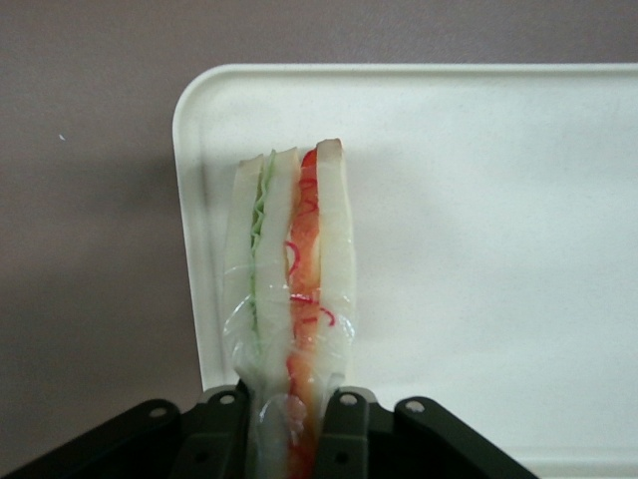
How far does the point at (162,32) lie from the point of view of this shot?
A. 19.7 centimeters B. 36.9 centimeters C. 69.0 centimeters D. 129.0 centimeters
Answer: A
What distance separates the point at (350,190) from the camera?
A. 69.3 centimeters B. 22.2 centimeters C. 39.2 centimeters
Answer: B
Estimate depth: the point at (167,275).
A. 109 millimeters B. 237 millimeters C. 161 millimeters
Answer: B
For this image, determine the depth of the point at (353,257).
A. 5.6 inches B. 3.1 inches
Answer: A
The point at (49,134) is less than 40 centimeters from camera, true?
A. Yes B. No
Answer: A
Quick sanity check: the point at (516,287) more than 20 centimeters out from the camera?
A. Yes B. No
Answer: A
